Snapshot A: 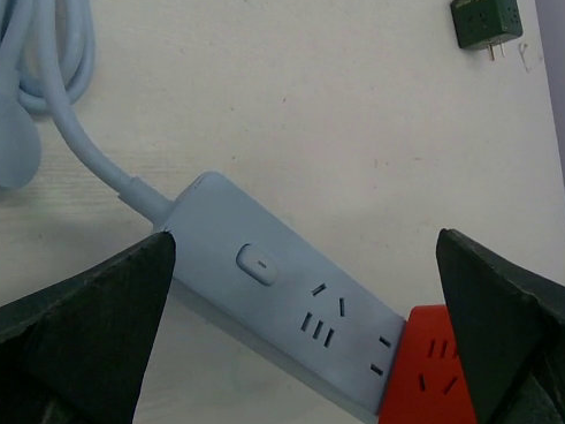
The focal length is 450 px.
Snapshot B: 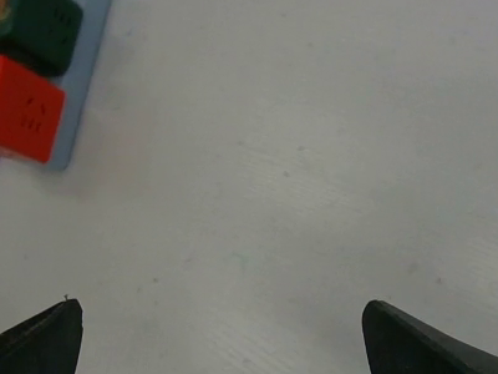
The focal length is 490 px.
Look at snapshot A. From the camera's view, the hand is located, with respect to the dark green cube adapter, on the left.
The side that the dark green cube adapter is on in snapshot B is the left.
